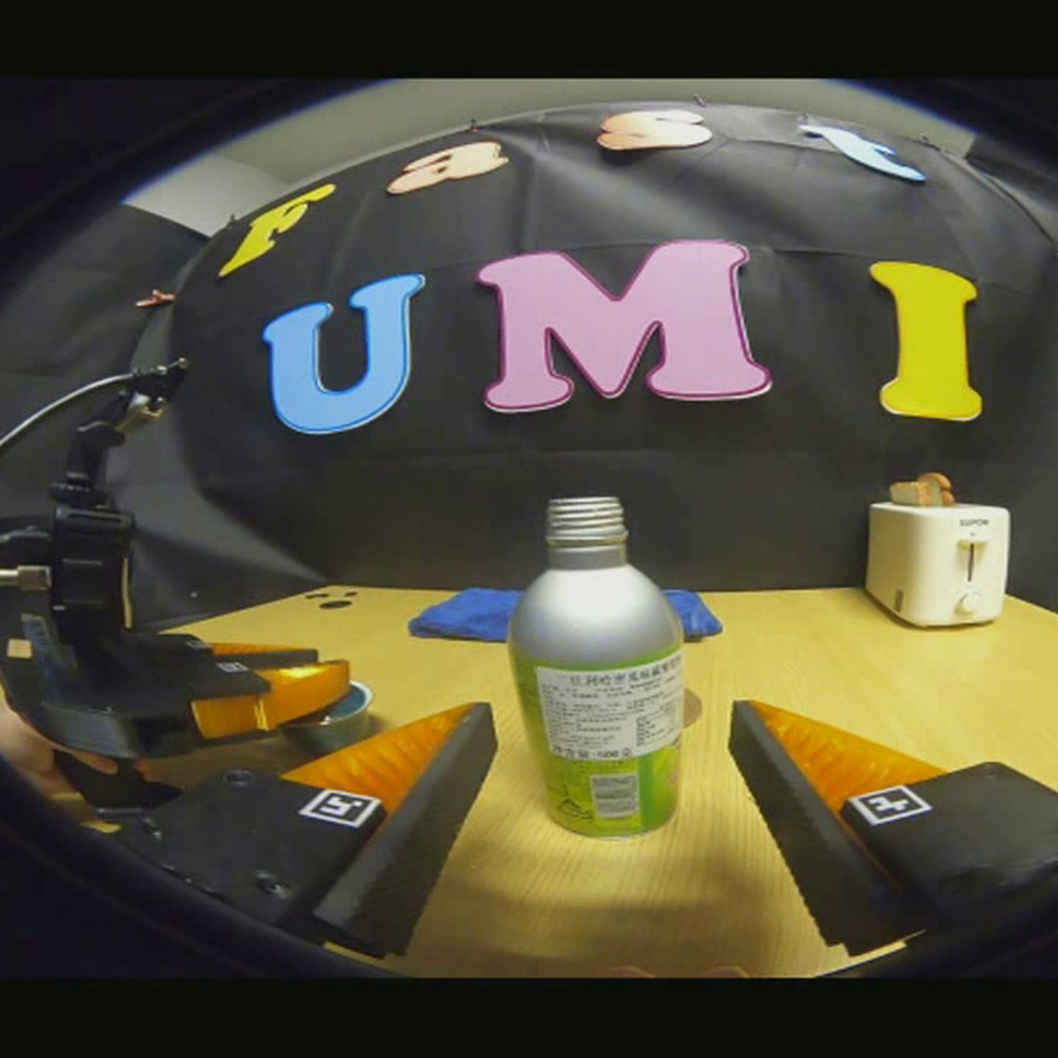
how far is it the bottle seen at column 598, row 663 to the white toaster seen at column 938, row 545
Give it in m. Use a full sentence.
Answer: As the crow flies, the bottle seen at column 598, row 663 to the white toaster seen at column 938, row 545 is 0.435 m.
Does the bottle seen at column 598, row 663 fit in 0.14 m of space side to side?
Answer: yes
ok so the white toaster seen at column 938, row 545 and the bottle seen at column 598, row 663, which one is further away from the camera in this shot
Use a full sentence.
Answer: For the white toaster seen at column 938, row 545 versus the bottle seen at column 598, row 663, the deeper object is the white toaster.
